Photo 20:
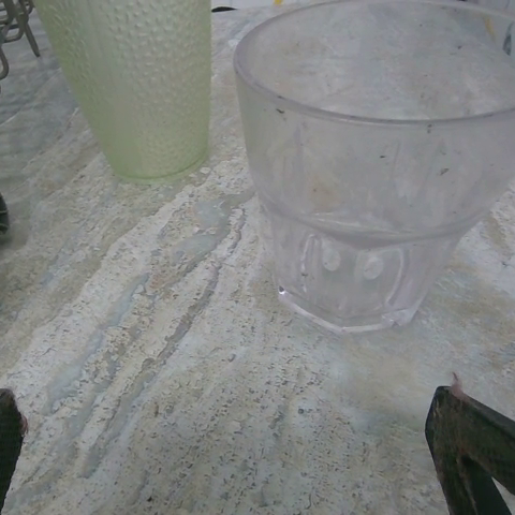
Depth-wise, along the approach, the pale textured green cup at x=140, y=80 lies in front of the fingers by 12.6 centimetres.
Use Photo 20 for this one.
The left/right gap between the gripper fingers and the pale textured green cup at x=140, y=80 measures 3.5 centimetres left.
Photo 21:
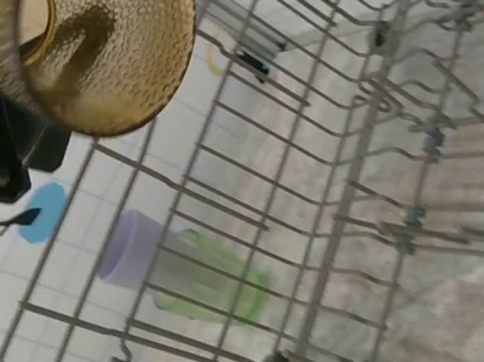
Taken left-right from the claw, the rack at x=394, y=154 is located 14.8 centimetres right.
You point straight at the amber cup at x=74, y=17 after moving 6.3 centimetres left and 2.4 centimetres up.
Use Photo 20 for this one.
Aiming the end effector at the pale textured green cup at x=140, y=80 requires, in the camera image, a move up.
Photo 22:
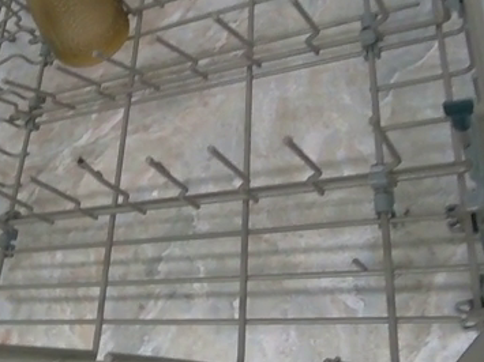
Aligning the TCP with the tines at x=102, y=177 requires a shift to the left.
